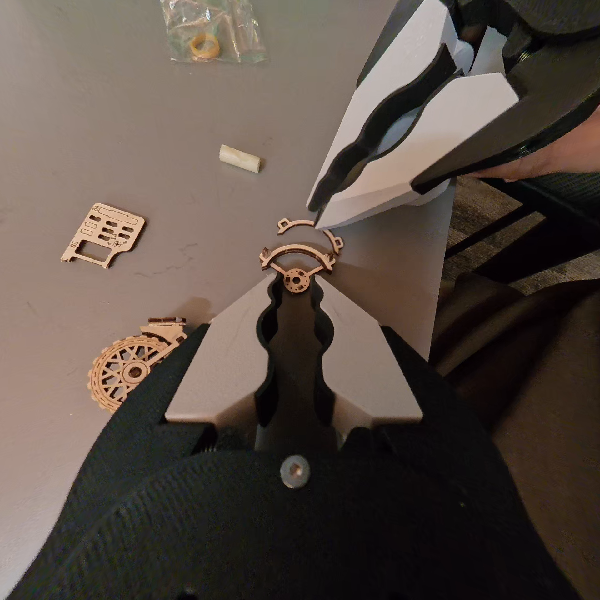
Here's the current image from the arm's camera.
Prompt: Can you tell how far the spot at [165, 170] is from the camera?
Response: 0.159 m

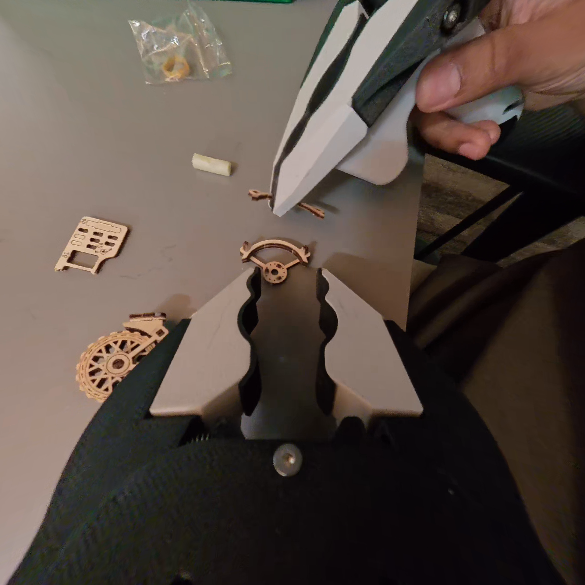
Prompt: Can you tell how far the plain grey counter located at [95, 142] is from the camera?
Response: 0.174 m

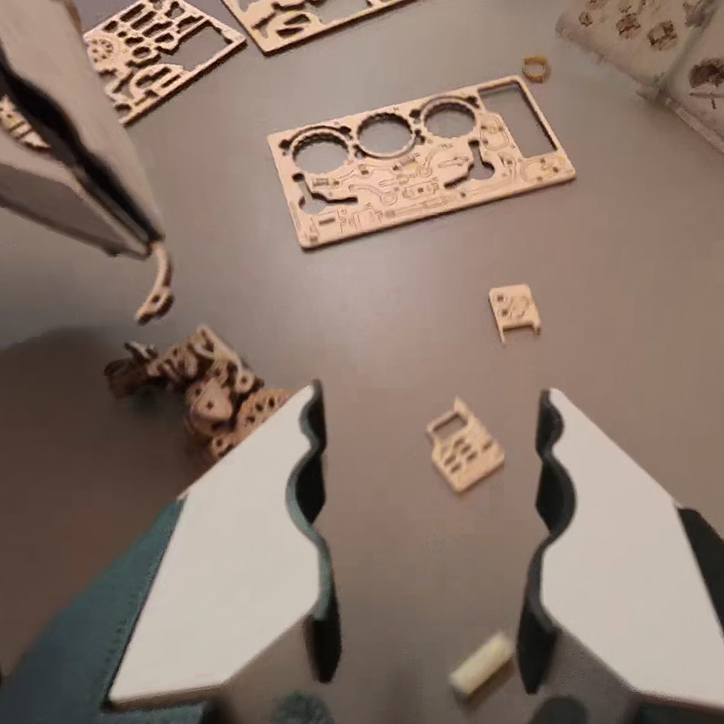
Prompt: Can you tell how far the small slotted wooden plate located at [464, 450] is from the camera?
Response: 0.226 m

